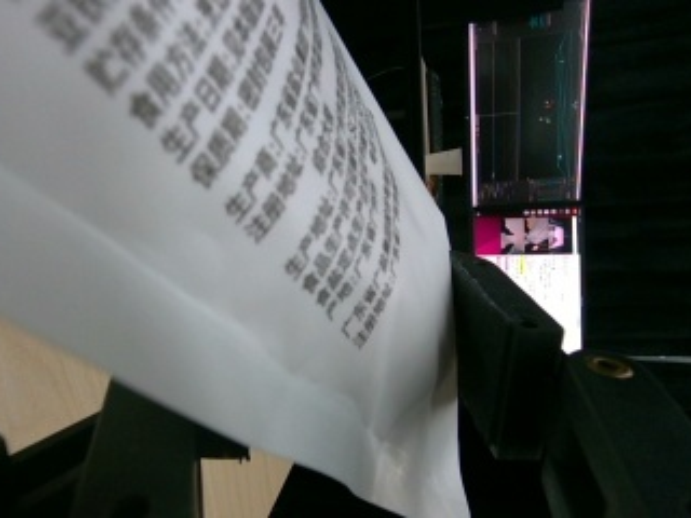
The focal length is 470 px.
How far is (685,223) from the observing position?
2898mm

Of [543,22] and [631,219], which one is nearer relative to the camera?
[543,22]

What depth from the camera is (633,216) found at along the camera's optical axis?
9.602 ft

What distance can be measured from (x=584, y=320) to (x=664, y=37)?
1.670m

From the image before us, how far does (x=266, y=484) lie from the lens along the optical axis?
0.459 metres

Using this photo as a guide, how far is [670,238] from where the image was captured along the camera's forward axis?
9.598 ft

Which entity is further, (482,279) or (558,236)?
(558,236)

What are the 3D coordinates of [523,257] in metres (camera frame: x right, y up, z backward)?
(1.079, 0.007, -2.937)

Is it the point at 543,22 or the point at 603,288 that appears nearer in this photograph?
the point at 543,22

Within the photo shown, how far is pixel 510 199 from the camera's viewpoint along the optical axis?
9.678ft

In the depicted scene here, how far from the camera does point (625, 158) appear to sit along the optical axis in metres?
2.866

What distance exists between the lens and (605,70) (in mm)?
2766

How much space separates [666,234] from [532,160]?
91.0cm

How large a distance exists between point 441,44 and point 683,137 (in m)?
1.475

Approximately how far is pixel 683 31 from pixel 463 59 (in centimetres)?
115.4

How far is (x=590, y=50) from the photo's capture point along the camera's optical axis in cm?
274.4

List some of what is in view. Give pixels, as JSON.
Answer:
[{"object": "pouch", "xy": [180, 195]}]

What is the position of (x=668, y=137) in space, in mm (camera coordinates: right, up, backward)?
(1847, 701, -2812)
